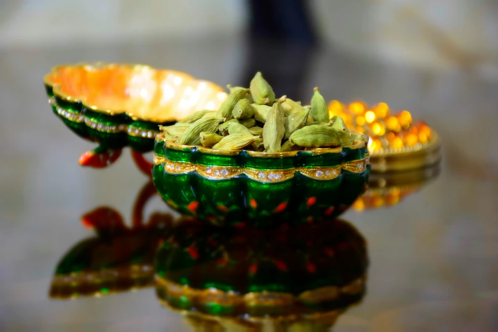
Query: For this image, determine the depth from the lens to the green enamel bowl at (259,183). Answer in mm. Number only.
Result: 305
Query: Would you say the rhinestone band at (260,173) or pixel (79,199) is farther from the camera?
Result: pixel (79,199)
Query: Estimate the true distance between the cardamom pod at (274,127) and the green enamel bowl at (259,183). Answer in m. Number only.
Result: 0.018
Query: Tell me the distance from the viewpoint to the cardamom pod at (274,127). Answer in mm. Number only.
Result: 306
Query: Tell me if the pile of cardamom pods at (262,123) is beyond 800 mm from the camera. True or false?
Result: false
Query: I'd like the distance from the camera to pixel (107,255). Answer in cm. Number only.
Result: 32.9
